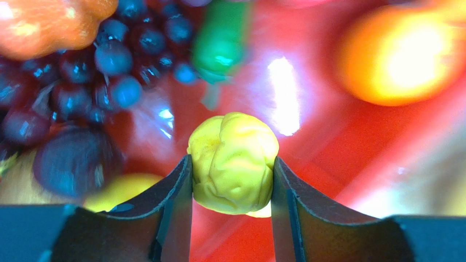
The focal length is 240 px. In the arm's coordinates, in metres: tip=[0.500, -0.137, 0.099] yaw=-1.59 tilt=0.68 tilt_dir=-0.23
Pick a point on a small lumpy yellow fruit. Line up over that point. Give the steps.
Small lumpy yellow fruit: at (233, 144)
Going straight down, the gripper lands at: (235, 163)
Error right in the picture ~ -0.005 m
Error up in the picture ~ 0.019 m
Picture right, in the arm's axes = (cos(yaw), sin(yaw)) = (cos(-1.59), sin(-1.59)) = (-0.019, -1.000)
Picture up, in the arm's axes = (-sin(yaw), cos(yaw)) = (1.000, -0.019)
Move = error right * picture right + error up * picture up = -0.005 * (-0.019, -1.000) + 0.019 * (1.000, -0.019) = (0.019, 0.005) m
Goal = tip + move = (0.500, -0.137) + (0.019, 0.005) = (0.519, -0.132) m
Length of the move = sqrt(0.019**2 + 0.005**2) = 0.01965 m
Lined up before the move (within 0.02 m)? 0.01965 < 0.02, so yes
